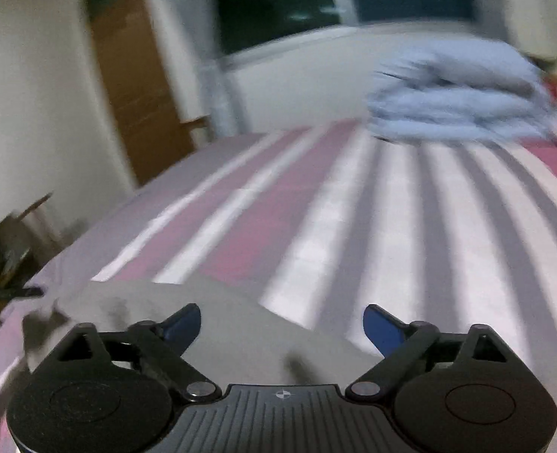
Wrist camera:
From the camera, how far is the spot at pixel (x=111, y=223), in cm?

73.8 cm

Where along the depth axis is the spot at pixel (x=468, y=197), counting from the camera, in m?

0.347 m

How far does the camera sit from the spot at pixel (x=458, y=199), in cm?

35.4 cm

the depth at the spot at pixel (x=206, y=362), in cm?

23.4 cm

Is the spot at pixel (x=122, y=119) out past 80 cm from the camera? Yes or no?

yes

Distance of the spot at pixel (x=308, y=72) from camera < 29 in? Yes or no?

no

